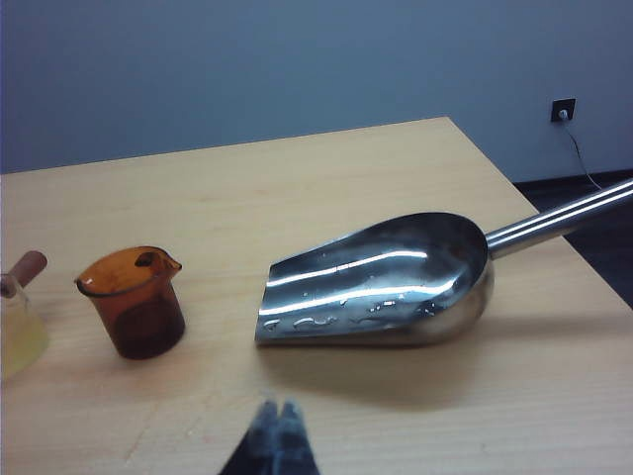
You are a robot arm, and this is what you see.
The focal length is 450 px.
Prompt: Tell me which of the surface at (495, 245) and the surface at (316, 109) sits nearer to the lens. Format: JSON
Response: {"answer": "surface at (495, 245)"}

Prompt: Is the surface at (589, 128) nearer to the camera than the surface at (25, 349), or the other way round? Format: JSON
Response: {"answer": "surface at (25, 349)"}

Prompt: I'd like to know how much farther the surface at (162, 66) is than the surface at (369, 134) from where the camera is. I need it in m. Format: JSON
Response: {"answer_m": 0.94}

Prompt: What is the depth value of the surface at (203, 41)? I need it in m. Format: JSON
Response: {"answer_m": 1.59}

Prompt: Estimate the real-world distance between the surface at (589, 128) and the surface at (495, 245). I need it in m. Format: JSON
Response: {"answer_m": 1.95}

